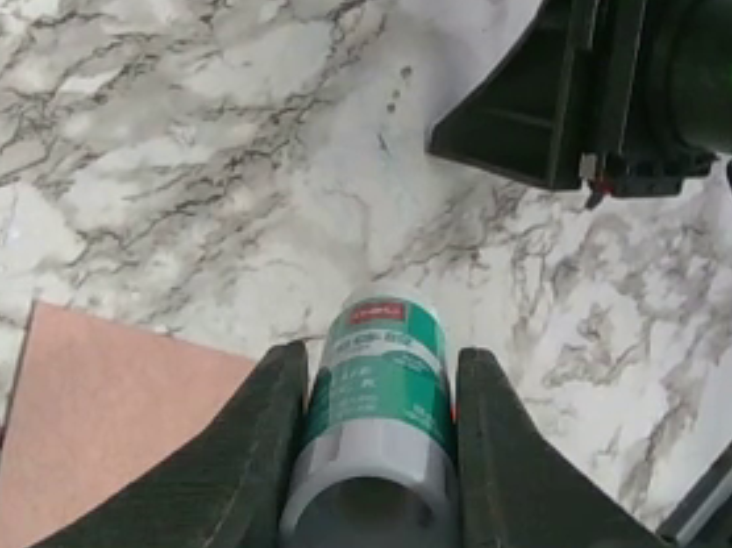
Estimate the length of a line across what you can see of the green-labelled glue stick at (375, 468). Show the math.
Physical span ≈ 1.6 cm
Opposite edges: (293, 468), (456, 468)
Apparent span = 456 − 293 = 163 px
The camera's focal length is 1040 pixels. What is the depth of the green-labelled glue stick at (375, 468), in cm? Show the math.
Depth = focal length × physical span / apparent span = 1040 × 1.6 / 163 = 10.2 cm
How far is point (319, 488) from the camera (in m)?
0.096
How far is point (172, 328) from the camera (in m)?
0.338
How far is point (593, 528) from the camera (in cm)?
8.3
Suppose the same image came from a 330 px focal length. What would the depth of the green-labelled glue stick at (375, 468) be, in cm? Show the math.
Depth = focal length × physical span / apparent span = 330 × 1.6 / 163 = 3.2 cm
